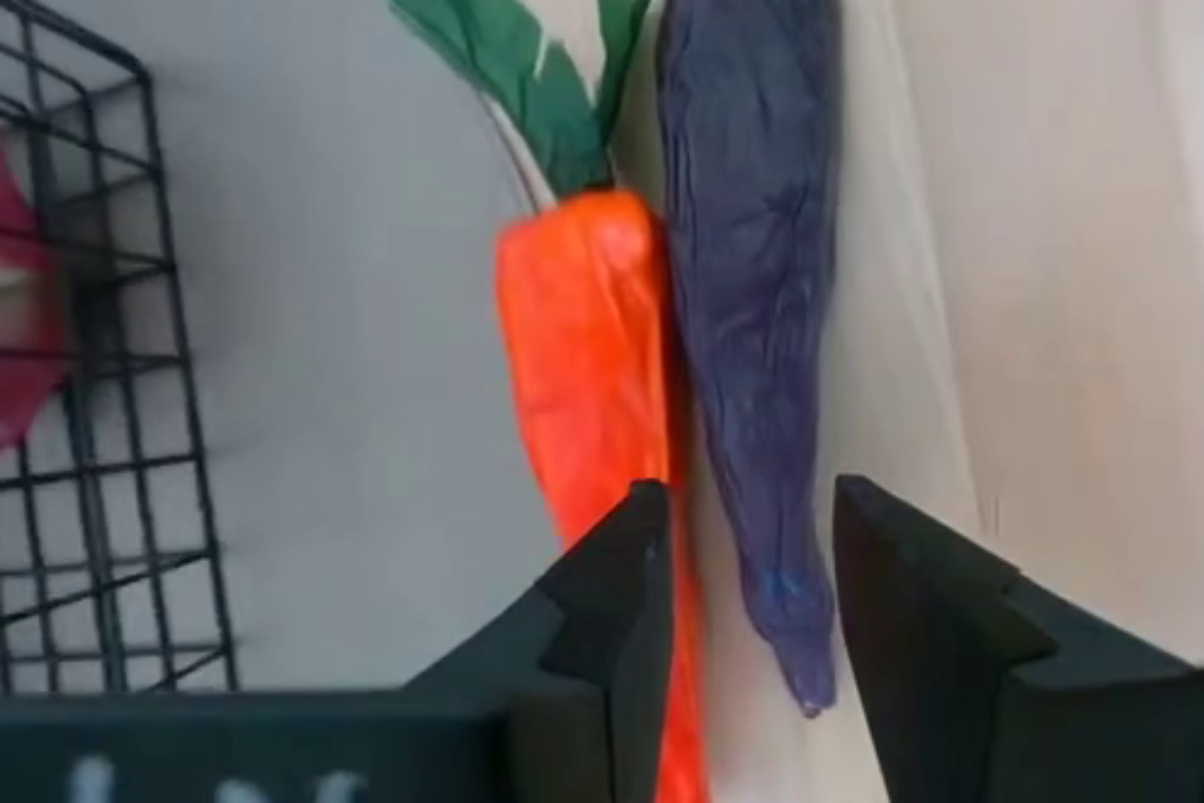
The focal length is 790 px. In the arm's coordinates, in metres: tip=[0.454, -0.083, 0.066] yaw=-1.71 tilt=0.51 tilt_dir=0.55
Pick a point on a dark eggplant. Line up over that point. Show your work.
Dark eggplant: at (751, 270)
Where the gripper would land: (807, 494)
Gap right in the image: about -0.009 m
Gap up in the image: about 0.042 m
Image right, in the arm's axes = (cos(yaw), sin(yaw)) = (cos(-1.71), sin(-1.71)) = (-0.139, -0.990)
Image up, in the arm's axes = (-sin(yaw), cos(yaw)) = (0.990, -0.139)
Move = gap right * image right + gap up * image up = -0.009 * (-0.139, -0.990) + 0.042 * (0.990, -0.139) = (0.043, 0.003) m
Goal = tip + move = (0.454, -0.083) + (0.043, 0.003) = (0.497, -0.080) m
Length of the move = sqrt(0.043^2 + 0.003^2) = 0.043 m
Lined up already (within 0.02 m)? 0.043 >= 0.02, so no
